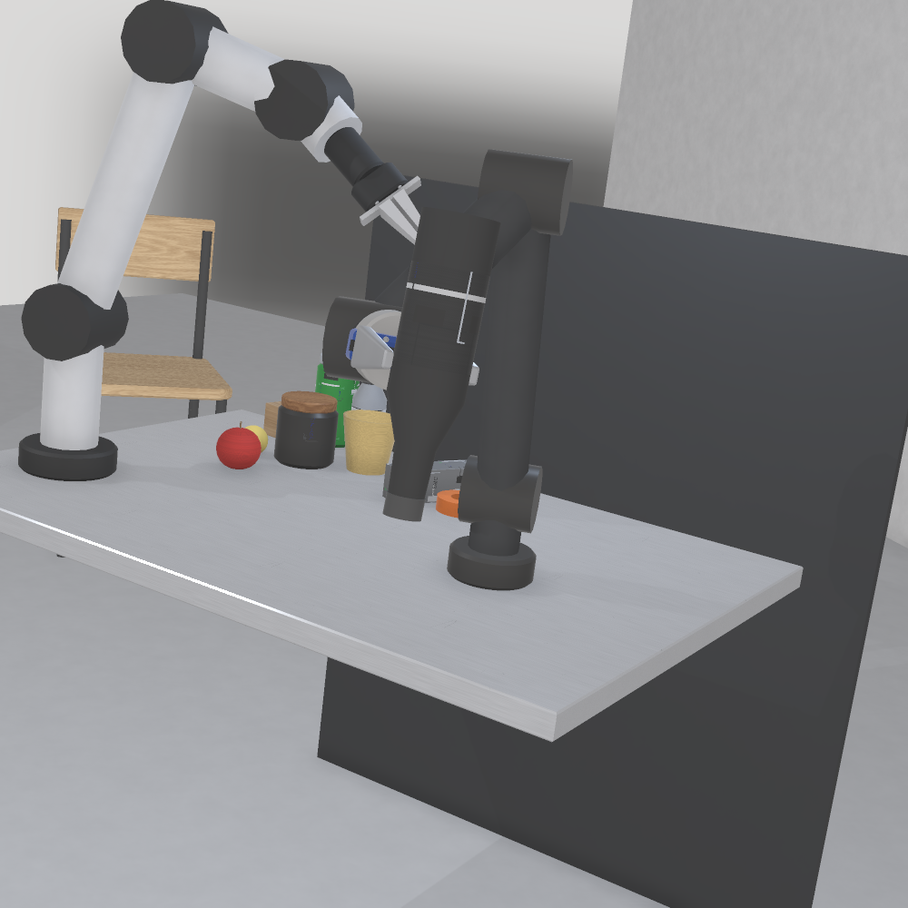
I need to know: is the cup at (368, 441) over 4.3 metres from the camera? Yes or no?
no
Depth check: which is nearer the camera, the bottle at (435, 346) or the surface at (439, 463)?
bottle at (435, 346)
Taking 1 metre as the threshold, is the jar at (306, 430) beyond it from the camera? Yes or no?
yes
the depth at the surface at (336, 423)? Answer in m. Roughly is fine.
2.0
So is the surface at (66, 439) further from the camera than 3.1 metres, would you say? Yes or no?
no
